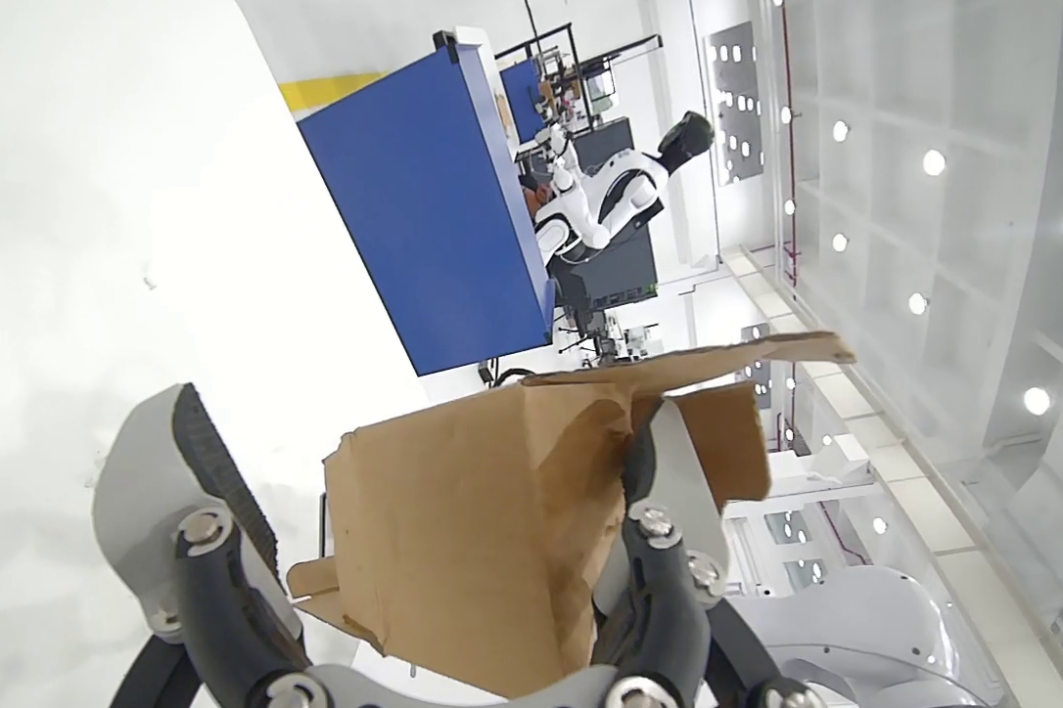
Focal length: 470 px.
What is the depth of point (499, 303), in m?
1.054
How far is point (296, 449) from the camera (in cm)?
42.6
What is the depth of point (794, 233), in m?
7.192
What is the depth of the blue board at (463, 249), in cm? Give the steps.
True span ≈ 61.2 cm
Endpoints: (382, 78), (512, 353)
Apparent span = sqrt((512 - 382)^2 + (353 - 78)^2) = 304 px
Depth = focal length * true span / apparent span = 470 * 61.2 / 304 = 94.6 cm
